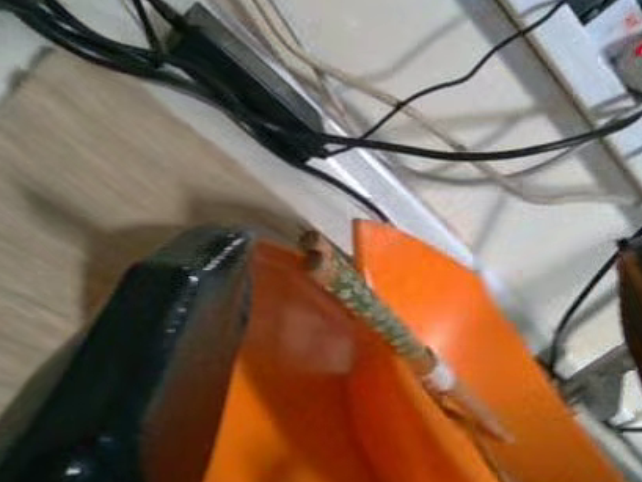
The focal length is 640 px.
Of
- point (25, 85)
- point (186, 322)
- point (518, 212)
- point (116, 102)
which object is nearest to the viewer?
point (186, 322)

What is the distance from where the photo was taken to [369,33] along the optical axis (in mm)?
496

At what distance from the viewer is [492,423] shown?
31.6 cm

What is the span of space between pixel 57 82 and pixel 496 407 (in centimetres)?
27.6

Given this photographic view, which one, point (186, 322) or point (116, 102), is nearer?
point (186, 322)

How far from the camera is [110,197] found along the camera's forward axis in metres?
0.263

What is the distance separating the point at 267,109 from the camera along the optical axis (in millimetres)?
460

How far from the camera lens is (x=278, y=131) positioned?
463 millimetres

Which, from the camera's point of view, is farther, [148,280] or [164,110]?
[164,110]

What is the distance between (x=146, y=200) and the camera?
0.283 m

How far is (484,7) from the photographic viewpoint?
0.491 m

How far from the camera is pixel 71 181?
25.1 centimetres

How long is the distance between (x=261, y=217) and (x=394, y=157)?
0.227 m

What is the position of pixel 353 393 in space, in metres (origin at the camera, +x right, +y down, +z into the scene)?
(0.014, 0.063, 0.272)

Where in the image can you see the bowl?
[501, 451]

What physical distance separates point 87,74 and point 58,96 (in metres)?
0.040

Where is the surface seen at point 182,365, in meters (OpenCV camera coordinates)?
(-0.014, 0.013, 0.070)

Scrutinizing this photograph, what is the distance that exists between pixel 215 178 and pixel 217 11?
0.595ft
